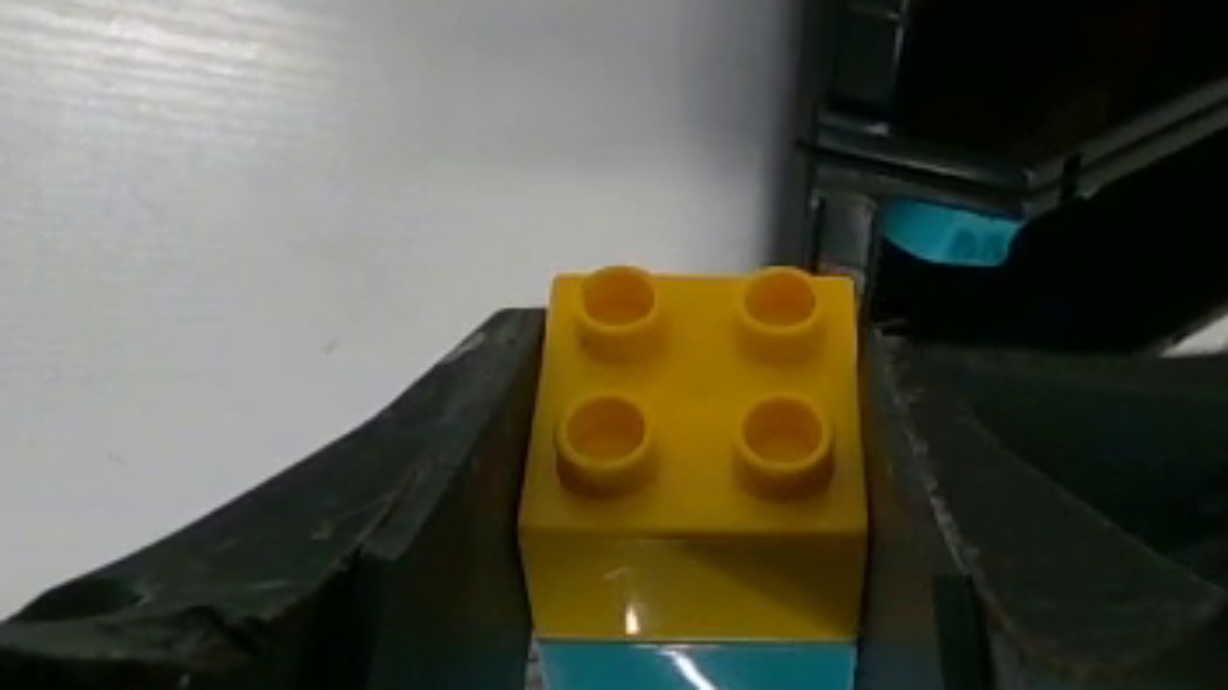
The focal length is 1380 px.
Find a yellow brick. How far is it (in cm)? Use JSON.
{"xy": [697, 446], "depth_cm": 12.5}
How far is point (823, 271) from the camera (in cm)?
42.4
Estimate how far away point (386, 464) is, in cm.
9.8
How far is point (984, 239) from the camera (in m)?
0.452
